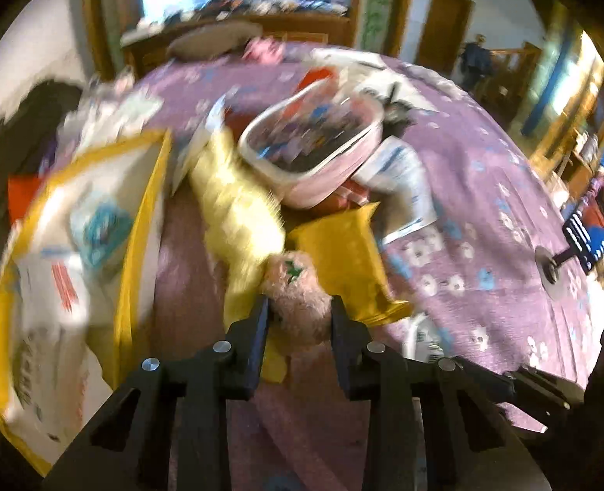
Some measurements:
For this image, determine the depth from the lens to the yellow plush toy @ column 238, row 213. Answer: 0.13 meters.
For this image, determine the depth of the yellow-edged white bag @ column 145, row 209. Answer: 0.13 meters.
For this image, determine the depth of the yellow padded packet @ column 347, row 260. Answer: 0.14 meters.
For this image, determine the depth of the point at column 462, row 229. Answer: 0.19 meters.
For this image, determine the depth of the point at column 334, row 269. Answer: 0.14 meters.
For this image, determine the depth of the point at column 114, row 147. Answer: 0.17 meters.
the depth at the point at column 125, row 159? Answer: 0.19 meters.
